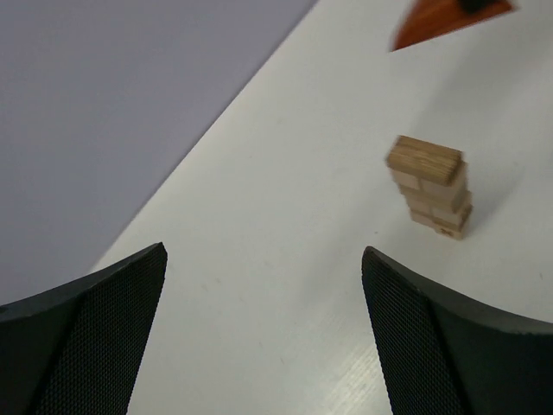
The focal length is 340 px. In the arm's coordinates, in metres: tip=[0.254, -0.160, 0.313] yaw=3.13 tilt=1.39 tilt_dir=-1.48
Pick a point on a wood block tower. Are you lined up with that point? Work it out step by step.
Wood block tower: at (429, 172)
Going straight down, the gripper lands at: (394, 334)
Offset right in the image ~ 0.073 m
Offset up in the image ~ 0.115 m
Image right, in the arm's axes = (cos(yaw), sin(yaw)) = (cos(3.13), sin(3.13)) = (-1.000, 0.012)
Image up, in the arm's axes = (-sin(yaw), cos(yaw)) = (-0.012, -1.000)
Move = offset right * image right + offset up * image up = 0.073 * (-1.000, 0.012) + 0.115 * (-0.012, -1.000) = (-0.074, -0.114) m
Target = tip + move = (0.254, -0.160) + (-0.074, -0.114) = (0.180, -0.274) m
Length of the move = sqrt((-0.074)**2 + (-0.114)**2) = 0.136 m
Lined up (within 0.02 m)? 0.136 >= 0.02, so no
